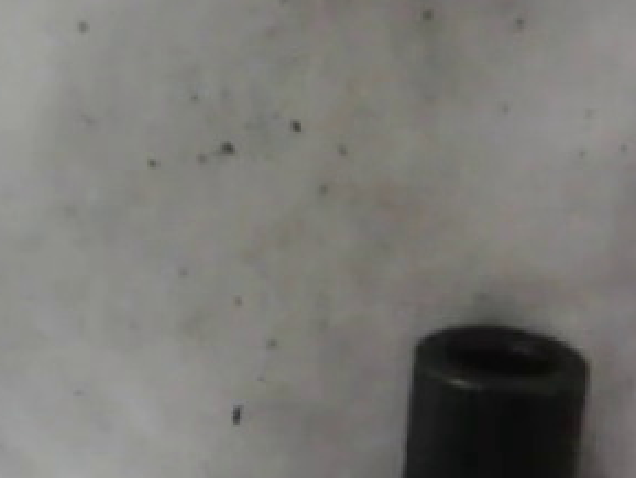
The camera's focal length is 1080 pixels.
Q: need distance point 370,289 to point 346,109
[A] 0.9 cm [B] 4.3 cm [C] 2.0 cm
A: C
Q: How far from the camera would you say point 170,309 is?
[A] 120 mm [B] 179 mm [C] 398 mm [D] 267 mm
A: A
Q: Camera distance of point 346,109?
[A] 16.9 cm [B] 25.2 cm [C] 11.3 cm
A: C
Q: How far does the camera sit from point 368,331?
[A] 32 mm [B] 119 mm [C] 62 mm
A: B
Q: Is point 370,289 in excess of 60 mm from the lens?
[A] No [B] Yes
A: B
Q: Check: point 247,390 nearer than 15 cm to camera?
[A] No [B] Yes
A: B
